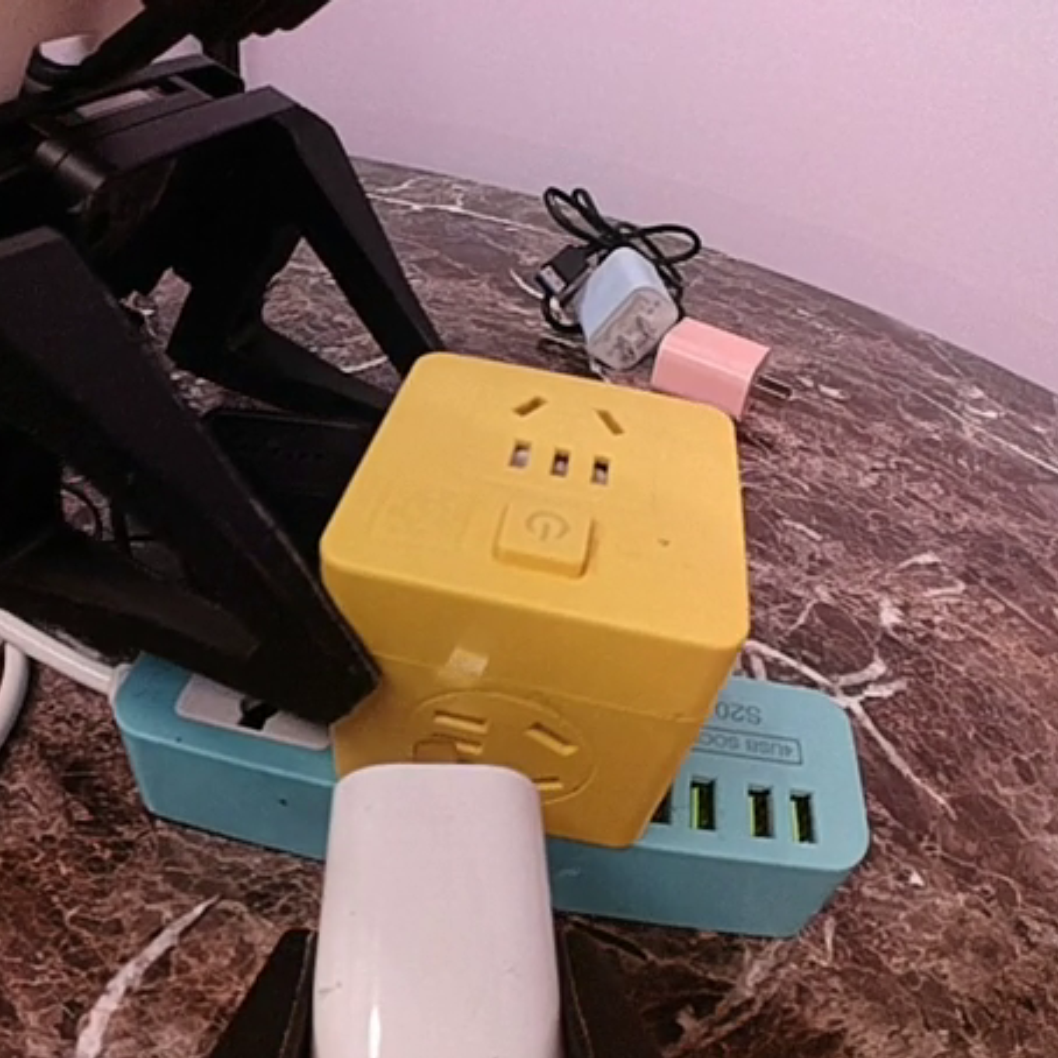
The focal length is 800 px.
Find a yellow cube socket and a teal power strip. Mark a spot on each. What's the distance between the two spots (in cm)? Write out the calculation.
Yellow cube socket: at (537, 546), depth ≈ 10.5 cm
Teal power strip: at (760, 833), depth ≈ 14.0 cm
Offset in the image plane ≈ 7.4 cm
Depth offset = 14.0 − 10.5 = 3.5 cm
Distance = √(offset in the image plane² + depth offset²) = √(7.4² + 3.5²) = 8.2 cm
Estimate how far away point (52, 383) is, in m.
0.084
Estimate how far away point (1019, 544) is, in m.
0.273
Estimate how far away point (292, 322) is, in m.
0.371
